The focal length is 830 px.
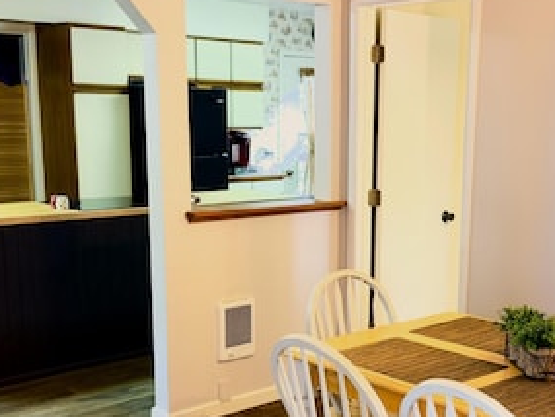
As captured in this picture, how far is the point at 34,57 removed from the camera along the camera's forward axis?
22.9ft

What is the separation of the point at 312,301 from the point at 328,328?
25 centimetres

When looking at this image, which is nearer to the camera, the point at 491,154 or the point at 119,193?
the point at 491,154

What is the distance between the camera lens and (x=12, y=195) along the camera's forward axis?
22.6 ft

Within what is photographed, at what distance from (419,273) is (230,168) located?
3266mm

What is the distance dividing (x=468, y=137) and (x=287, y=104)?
4.65 metres

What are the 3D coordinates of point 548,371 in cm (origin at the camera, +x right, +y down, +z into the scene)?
(79, 48, 235)

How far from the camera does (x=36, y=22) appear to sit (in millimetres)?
6893

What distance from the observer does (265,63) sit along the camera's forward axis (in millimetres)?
8093

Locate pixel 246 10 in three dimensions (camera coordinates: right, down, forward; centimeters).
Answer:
(-28, -183, 803)

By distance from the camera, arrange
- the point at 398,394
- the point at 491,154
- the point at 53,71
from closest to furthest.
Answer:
1. the point at 398,394
2. the point at 491,154
3. the point at 53,71

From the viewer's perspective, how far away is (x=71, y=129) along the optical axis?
6766 mm

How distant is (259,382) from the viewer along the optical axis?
4.34 meters

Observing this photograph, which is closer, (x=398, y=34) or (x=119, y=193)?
(x=398, y=34)

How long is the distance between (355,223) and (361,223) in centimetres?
3

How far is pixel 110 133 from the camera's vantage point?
23.0ft

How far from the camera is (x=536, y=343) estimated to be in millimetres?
2349

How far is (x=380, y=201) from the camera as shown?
444 centimetres

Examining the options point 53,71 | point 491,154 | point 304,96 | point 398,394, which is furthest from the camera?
point 304,96

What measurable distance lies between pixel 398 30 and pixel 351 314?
1548 mm

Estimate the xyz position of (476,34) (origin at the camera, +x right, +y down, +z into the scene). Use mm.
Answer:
(879, -765, 3687)

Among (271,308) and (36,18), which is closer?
(271,308)

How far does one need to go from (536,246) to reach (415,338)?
0.89 meters
